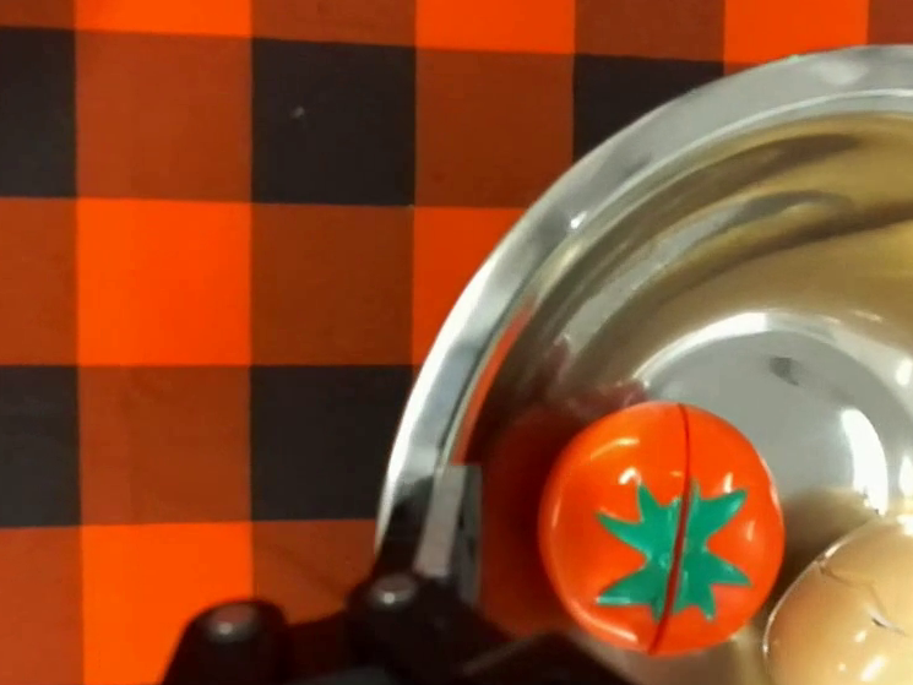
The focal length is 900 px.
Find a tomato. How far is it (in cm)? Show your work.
Position in the image: (625, 544)
Edges: (628, 407), (690, 652)
Span in the image = √((690 − 628)² + (652 − 407)²) = 253 px
Real span ≈ 5.9 cm
Depth = focal length × real span / span in the image = 900 × 5.9 / 253 = 21.0 cm
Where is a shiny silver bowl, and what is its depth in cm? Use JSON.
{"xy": [846, 79], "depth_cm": 16.8}
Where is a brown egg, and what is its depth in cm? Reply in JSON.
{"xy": [876, 618], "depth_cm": 21.8}
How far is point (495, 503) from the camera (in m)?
0.203
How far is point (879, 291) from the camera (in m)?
0.222
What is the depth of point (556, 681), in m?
0.093
